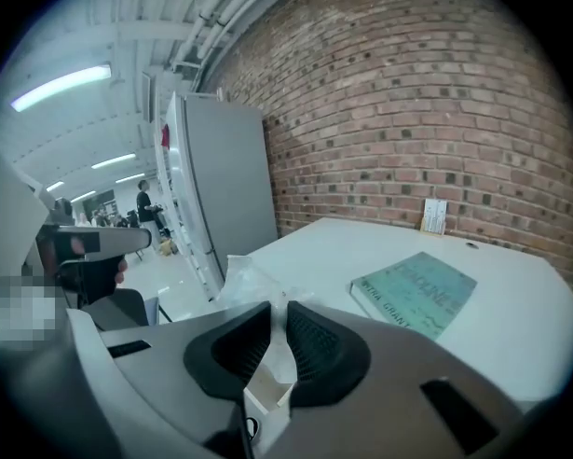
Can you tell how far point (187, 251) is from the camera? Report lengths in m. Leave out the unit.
1.078

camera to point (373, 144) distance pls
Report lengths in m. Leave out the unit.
0.545

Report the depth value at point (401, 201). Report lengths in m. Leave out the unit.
0.543

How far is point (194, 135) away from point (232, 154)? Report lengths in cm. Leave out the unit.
23.2

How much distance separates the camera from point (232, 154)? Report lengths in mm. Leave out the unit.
729

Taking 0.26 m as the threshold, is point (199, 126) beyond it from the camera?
yep

